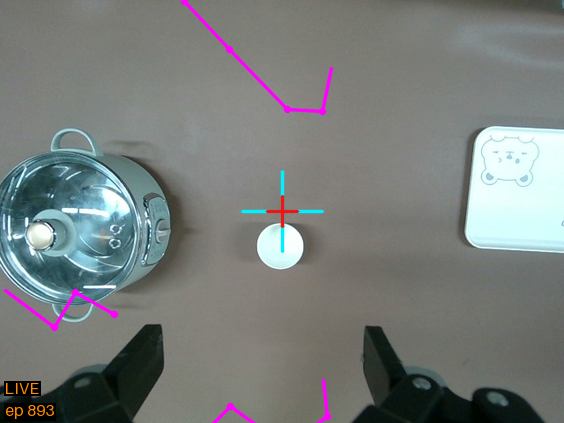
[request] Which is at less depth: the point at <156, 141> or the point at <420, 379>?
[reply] The point at <420, 379>.
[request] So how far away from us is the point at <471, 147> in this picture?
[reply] 61.8 centimetres.
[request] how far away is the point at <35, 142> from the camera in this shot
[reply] 64.7 centimetres.
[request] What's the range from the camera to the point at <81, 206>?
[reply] 59.7 centimetres.
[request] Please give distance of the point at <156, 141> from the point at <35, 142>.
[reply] 23.5 centimetres.
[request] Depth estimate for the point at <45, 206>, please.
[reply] 56.5 centimetres.
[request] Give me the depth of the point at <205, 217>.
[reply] 65.0 centimetres.
